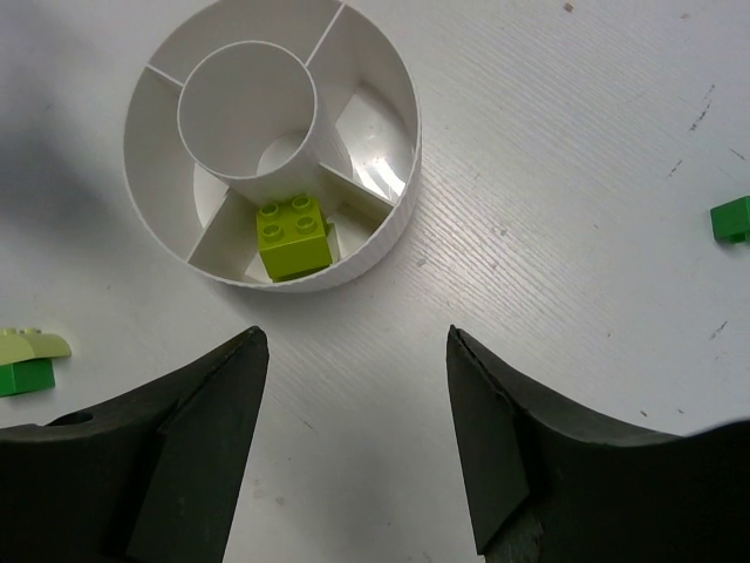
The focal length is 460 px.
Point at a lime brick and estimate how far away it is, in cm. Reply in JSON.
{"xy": [292, 236], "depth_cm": 21.3}
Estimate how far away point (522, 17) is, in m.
0.30
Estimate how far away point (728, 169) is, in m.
0.28
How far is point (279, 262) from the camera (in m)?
0.21
